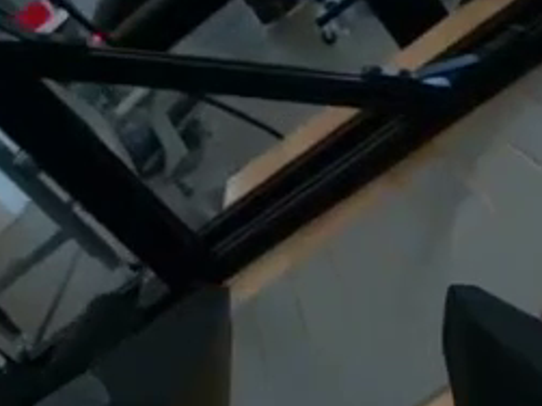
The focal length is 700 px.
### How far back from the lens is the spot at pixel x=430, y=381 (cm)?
31.6 cm.

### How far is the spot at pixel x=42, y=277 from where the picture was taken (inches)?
115.6 in.

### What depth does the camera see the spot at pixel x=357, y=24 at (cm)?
313.8 cm.

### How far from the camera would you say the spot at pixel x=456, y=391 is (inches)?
4.0 in.

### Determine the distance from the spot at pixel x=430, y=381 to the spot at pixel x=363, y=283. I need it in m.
0.099 m.

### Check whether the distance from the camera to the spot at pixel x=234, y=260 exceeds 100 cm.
No.

